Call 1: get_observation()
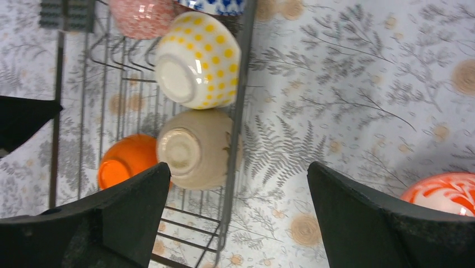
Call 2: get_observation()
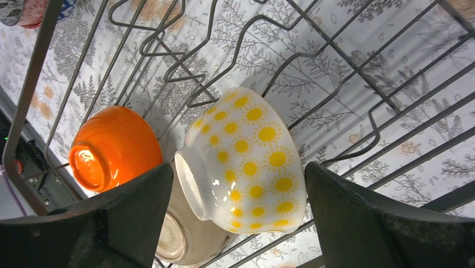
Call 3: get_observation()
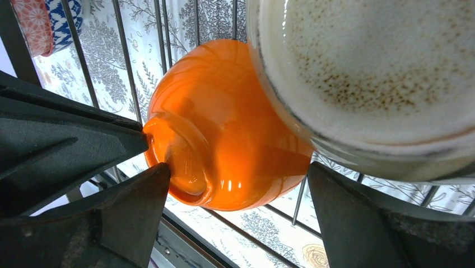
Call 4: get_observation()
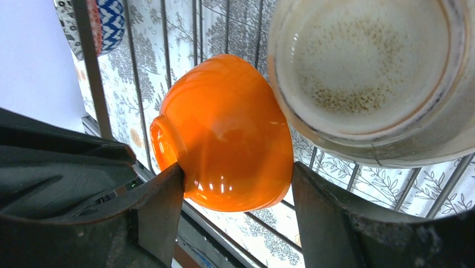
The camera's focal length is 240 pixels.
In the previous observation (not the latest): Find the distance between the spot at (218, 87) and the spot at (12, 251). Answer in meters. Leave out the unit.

0.093

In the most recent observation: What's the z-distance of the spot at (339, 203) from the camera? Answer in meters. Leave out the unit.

0.081

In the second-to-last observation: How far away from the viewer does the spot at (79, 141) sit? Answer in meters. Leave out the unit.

0.119

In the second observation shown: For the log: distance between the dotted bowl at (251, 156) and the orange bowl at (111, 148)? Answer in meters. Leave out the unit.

0.184

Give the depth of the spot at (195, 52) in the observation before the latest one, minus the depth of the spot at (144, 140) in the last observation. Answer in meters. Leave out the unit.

-0.291

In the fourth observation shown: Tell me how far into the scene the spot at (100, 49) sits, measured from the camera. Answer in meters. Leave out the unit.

0.289

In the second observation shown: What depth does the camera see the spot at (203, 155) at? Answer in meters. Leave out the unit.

0.144

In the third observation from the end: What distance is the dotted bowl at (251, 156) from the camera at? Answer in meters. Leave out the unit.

0.136

